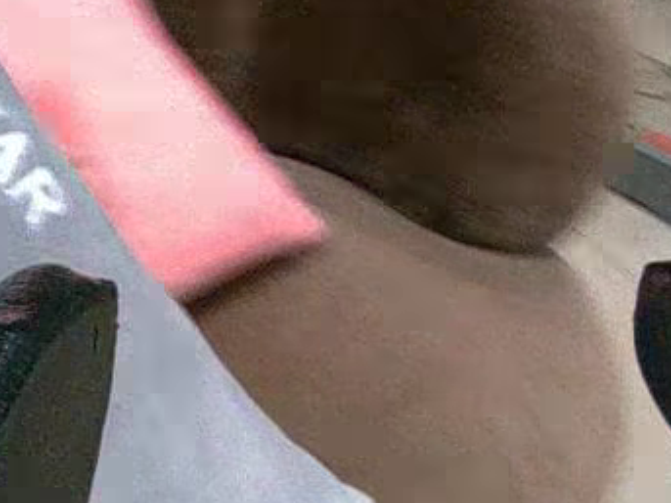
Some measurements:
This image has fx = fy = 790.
Say the depth of the spot at (654, 300). 4.0 inches
What distance is the spot at (124, 83) from the camera at? 18.5 inches
Which sits further from the lens, the spot at (63, 186) or the spot at (227, 181)? The spot at (227, 181)
How far away does the spot at (147, 169) sit from the point where this was shot? 17.9 inches
how about the spot at (47, 173), is it farther than 20 inches from the camera No
From where this photo was taken, how far away is the spot at (625, 114)? 23.2 inches
Estimate the distance that separates the spot at (124, 83) and the spot at (47, 173). 9.0 inches
